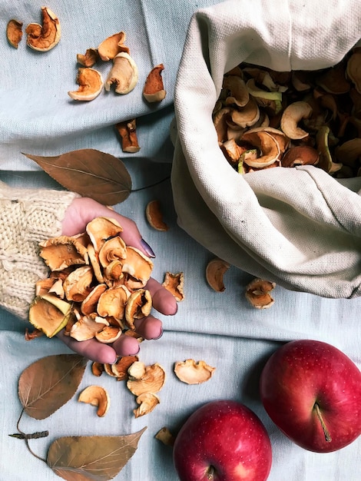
Estimate the actual length of the curled apple chip seen at [63, 253]. I need it in mm. Just the number.
36

Set the gripper width for the dried apple slice seen at [49, 314]: how wide is it in mm? Just the number.
30

Would you mind estimating how wide the dried brown leaf seen at [89, 174] is in mm? Just the number.
39

What would a ruler say the dried brown leaf seen at [89, 174] is, lengthwise in mm? Just the number.
91

How wide do my fingers need to spread to hold the curled apple chip seen at [63, 253] in mm? Just the number.
25

Can you tell how far the small apple chip on cloth seen at [193, 371] is from the camera in mm? Just the number.
584

How much is the width of the small apple chip on cloth seen at [193, 371] in mm? Just the number.
20

Give me the depth of the dried apple slice seen at [49, 314]. I need it in mm. Just the number.
521

